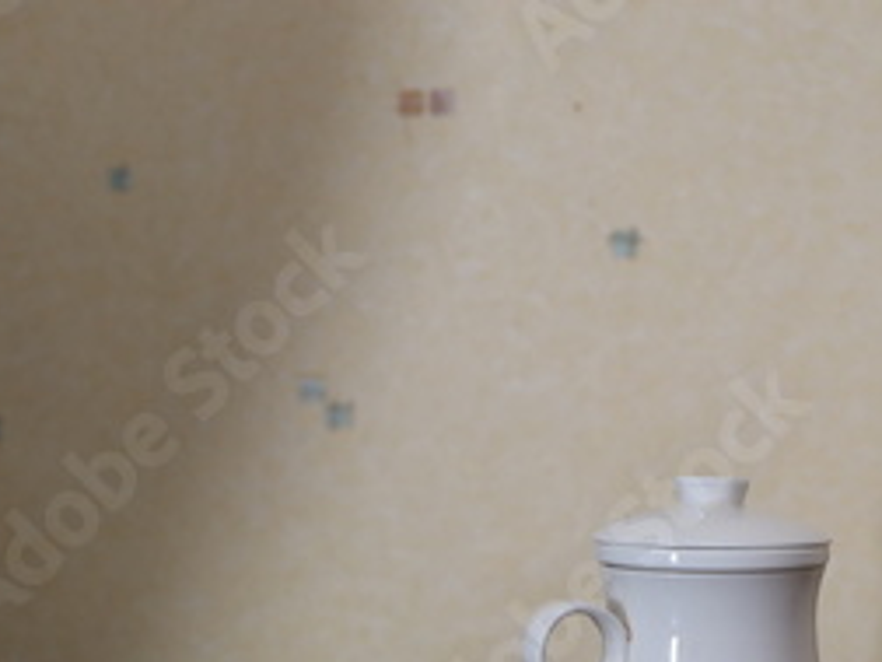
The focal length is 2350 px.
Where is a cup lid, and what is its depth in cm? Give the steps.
Position in the image: (708, 534)
Opposite edges: (596, 534), (827, 541)
Apparent span = sqrt((827 - 596)**2 + (541 - 534)**2) = 231 px
True span ~ 7.6 cm
Distance from the camera = focal length * true span / apparent span = 2350 * 7.6 / 231 = 77.3 cm
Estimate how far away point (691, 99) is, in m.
1.000
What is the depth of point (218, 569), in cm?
105.8
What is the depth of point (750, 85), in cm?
99.5
